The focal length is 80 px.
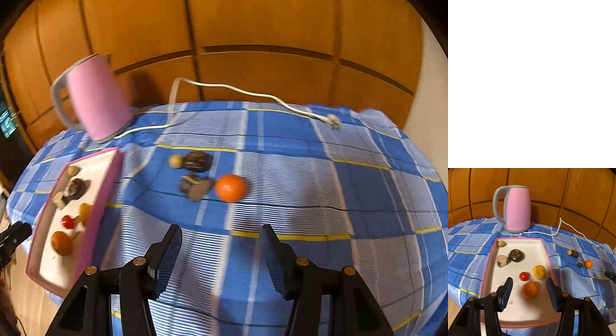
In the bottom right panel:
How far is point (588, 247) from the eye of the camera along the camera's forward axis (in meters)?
0.44

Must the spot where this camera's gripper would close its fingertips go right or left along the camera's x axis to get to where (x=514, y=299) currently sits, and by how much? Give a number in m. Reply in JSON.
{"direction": "left", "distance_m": 0.038}

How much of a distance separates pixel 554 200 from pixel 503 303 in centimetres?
56.8

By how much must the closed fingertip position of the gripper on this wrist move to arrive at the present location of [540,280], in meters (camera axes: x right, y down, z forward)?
(0.030, 0.038, 0.092)

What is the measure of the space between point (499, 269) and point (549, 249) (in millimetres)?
200

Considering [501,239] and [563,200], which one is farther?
[563,200]

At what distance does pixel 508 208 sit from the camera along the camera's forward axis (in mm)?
316

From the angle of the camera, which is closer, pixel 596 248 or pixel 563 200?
pixel 563 200

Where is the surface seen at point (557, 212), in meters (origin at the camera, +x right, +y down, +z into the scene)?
(0.175, -0.278, 0.484)

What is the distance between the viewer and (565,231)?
52.0cm

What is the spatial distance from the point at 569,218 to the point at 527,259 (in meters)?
0.45

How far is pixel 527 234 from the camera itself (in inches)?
15.90

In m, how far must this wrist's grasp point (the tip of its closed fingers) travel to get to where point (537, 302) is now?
0.09

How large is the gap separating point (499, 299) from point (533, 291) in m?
0.11

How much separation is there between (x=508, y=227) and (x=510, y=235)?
47 mm

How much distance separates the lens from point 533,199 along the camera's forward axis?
44.6cm

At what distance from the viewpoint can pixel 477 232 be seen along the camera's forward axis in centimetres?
38.4

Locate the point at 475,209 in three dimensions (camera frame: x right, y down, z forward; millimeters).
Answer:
(-504, -405, 503)

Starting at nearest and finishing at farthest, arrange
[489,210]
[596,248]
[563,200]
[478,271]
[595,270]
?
[478,271]
[595,270]
[563,200]
[596,248]
[489,210]

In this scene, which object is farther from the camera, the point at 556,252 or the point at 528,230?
the point at 528,230

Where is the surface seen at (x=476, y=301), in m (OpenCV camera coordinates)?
(-0.061, 0.053, 0.058)

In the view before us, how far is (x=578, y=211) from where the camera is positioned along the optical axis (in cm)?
44.3

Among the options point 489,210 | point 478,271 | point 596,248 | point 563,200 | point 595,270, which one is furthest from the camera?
point 489,210

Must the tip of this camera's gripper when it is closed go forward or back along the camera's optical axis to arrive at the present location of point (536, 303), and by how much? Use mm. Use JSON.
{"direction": "forward", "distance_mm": 40}

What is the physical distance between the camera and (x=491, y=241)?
33.5 cm

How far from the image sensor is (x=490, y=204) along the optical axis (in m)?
0.49

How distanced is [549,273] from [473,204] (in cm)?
80.4
